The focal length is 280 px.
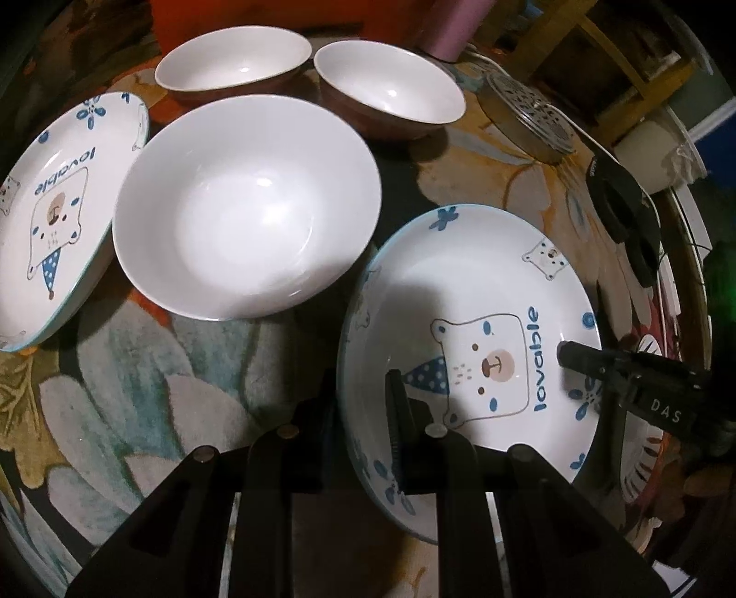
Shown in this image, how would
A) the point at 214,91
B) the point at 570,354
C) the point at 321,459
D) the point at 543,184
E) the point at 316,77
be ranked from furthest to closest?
the point at 543,184 → the point at 316,77 → the point at 570,354 → the point at 214,91 → the point at 321,459

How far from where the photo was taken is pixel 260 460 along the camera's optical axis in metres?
0.063

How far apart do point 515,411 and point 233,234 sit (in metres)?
0.191

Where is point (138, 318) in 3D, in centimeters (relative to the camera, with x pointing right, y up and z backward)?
(-12.0, -0.6, -11.3)

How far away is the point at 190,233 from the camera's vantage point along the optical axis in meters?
0.115

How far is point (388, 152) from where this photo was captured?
184 mm

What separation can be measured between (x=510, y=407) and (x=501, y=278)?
3.25 inches

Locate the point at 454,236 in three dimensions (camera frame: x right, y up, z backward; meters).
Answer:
(0.049, 0.039, -0.150)

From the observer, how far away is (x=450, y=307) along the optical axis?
15.5cm

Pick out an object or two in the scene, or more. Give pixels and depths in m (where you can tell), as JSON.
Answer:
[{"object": "large white bowl", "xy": [248, 207], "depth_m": 0.129}, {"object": "metal perforated lid", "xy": [528, 115], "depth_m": 0.213}, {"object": "white bear plate", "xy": [483, 294], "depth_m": 0.165}, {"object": "flowered tablecloth", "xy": [137, 391], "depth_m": 0.104}, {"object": "pink cup", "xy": [453, 27]}]

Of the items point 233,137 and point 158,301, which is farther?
point 233,137

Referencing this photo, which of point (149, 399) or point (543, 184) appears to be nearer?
point (149, 399)

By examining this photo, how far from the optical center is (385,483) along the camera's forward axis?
10.2 centimetres

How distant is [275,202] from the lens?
131 millimetres

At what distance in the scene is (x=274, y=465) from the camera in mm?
62

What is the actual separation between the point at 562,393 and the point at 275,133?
0.235m

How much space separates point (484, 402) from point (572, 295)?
0.100 metres

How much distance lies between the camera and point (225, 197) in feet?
0.408
